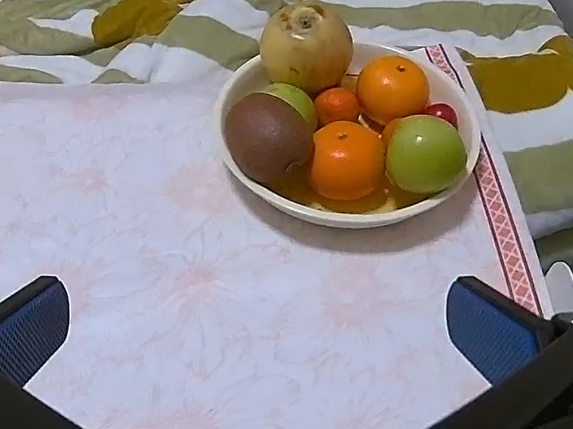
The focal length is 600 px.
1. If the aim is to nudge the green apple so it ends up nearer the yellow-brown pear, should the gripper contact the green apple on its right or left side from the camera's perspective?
Right
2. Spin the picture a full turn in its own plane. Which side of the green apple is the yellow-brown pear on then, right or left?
Left
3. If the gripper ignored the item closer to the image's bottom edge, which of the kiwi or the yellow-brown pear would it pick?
The yellow-brown pear
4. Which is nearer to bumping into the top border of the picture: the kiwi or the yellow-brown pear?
The yellow-brown pear
